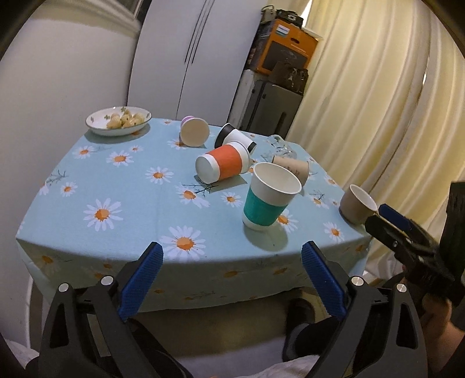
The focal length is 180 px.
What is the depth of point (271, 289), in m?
0.388
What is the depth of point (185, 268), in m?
0.211
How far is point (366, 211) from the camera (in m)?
0.342
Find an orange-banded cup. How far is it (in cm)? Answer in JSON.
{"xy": [228, 160], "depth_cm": 32.7}
